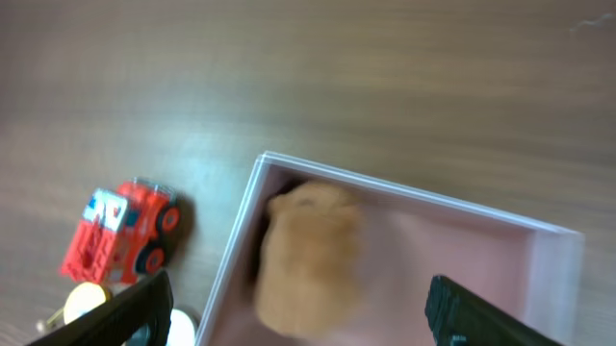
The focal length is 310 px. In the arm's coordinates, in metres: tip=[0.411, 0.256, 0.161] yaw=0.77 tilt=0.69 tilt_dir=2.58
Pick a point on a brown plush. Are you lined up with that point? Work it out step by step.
Brown plush: at (306, 298)
Where the gripper would land if lowered straight down: (337, 266)
Gap right in the picture: about -0.018 m
Gap up in the picture: about -0.019 m
Picture right, in the arm's axes = (cos(yaw), sin(yaw)) = (cos(0.77), sin(0.77)) = (0.718, 0.696)
Picture up, in the arm's axes = (-sin(yaw), cos(yaw)) = (-0.696, 0.718)
Move = gap right * picture right + gap up * picture up = -0.018 * (0.718, 0.696) + (-0.019) * (-0.696, 0.718) = (0.000, -0.026) m
New position = tip + move = (0.411, 0.256) + (0.000, -0.026) = (0.411, 0.230) m
Length of the move = sqrt(0.000^2 + (-0.026)^2) = 0.026 m
Lined up (within 0.02 m)? 0.026 >= 0.02, so no
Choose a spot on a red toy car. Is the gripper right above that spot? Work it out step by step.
Red toy car: at (129, 222)
Where the gripper would land if lowered straight down: (337, 266)
Gap right in the picture: about -0.174 m
Gap up in the picture: about 0.031 m
Picture right, in the arm's axes = (cos(yaw), sin(yaw)) = (cos(0.77), sin(0.77)) = (0.718, 0.696)
Picture up, in the arm's axes = (-sin(yaw), cos(yaw)) = (-0.696, 0.718)
Move = gap right * picture right + gap up * picture up = -0.174 * (0.718, 0.696) + 0.031 * (-0.696, 0.718) = (-0.147, -0.099) m
New position = tip + move = (0.411, 0.256) + (-0.147, -0.099) = (0.264, 0.157) m
Length of the move = sqrt((-0.147)^2 + (-0.099)^2) = 0.177 m
Lined up (within 0.02 m)? 0.177 >= 0.02, so no
